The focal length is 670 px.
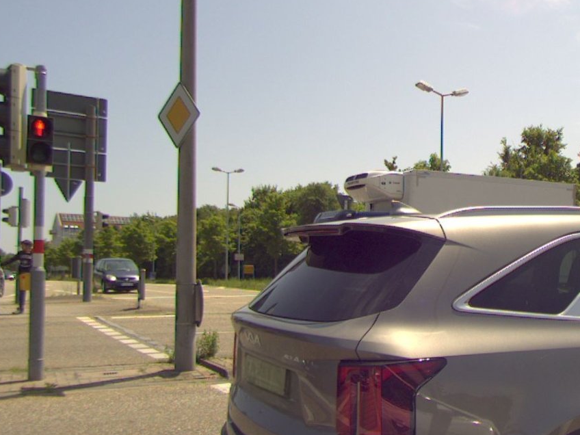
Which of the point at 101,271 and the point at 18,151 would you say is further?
the point at 101,271

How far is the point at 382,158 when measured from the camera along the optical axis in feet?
214

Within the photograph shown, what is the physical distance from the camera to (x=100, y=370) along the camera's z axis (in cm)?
886

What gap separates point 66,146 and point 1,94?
16390 millimetres

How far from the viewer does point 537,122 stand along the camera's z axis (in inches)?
2293

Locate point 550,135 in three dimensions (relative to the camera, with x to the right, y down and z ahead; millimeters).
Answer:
(23166, -7221, 57500)

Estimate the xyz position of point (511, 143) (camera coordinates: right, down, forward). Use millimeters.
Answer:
(19769, -6497, 58116)

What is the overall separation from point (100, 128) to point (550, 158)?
112 feet

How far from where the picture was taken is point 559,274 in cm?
374

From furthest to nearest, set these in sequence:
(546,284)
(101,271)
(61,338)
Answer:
(101,271)
(61,338)
(546,284)

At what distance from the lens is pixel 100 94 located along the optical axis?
82.5 feet

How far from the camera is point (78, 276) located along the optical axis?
78.9 feet

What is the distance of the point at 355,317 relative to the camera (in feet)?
7.17

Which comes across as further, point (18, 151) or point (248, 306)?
point (18, 151)

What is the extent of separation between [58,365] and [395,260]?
7.67 m

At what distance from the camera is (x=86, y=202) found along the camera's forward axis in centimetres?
2438

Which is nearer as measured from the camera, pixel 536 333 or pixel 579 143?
pixel 536 333

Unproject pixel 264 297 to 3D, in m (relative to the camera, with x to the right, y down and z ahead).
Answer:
(-0.07, 0.25, 2.24)

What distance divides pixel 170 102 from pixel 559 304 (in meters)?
6.49

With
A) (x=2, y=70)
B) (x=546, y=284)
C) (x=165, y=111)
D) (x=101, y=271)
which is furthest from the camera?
(x=101, y=271)

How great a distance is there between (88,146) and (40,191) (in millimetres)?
16371

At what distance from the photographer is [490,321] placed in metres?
2.33

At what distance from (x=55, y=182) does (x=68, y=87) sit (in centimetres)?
308
